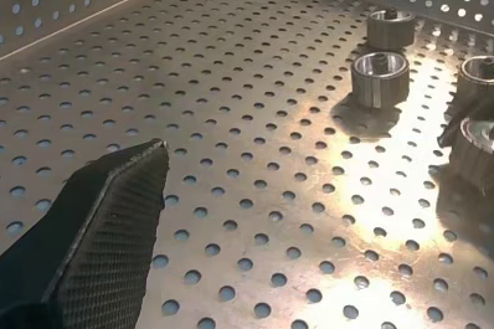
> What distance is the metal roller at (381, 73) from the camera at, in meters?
0.314
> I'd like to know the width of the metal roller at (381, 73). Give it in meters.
0.034
